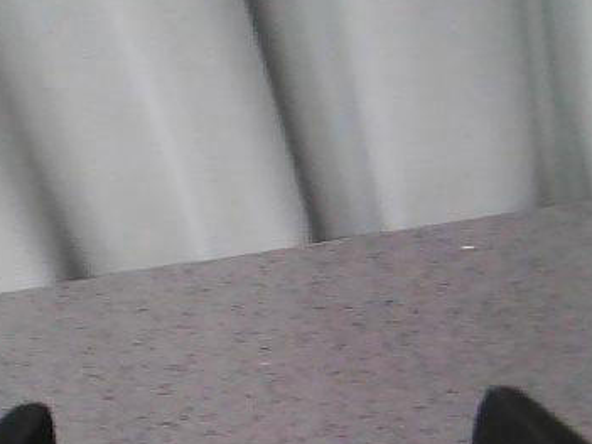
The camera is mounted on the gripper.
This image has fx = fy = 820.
How far off is the spot at pixel (221,319) from whoever took this picture? In mm, please. Roughly is fine.
roughly 479 mm
Not the pixel distance, the real one: how far is the spot at pixel (253,313) from the spot at pixel (9,147)? In mm, please. Roughly is fine.
roughly 191 mm
Depth of the spot at pixel (253,313) from the viewer? In mm, please. Roughly is fine.
roughly 478 mm
Please give distance of the spot at pixel (444,238) from the spot at pixel (351,206). In mm, please. Roughly is fine.
roughly 65 mm
closer one? the spot at pixel (444,238) / the spot at pixel (110,429)
the spot at pixel (110,429)
Where along the depth axis is the spot at pixel (351,206), counting from the camera? In mm, please. Roughly is fine.
roughly 530 mm
Based on this photo, what's the distance between the spot at pixel (221,319) and the spot at pixel (231,78)? In mm, please. Roughly is fine.
roughly 139 mm
